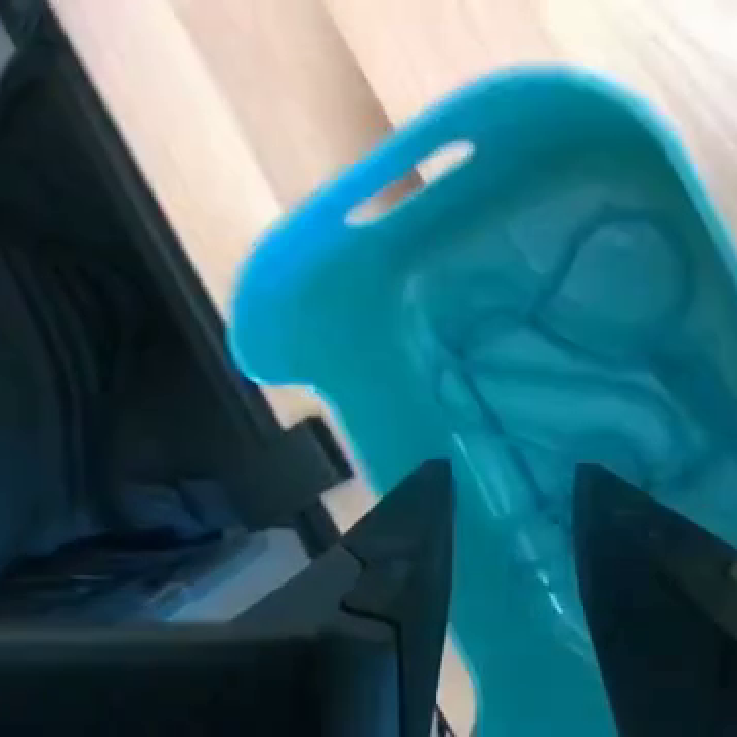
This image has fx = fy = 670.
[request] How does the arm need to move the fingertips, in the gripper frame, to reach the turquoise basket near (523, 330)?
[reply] Estimate: 8 mm right, 3 mm up and 77 mm forward.
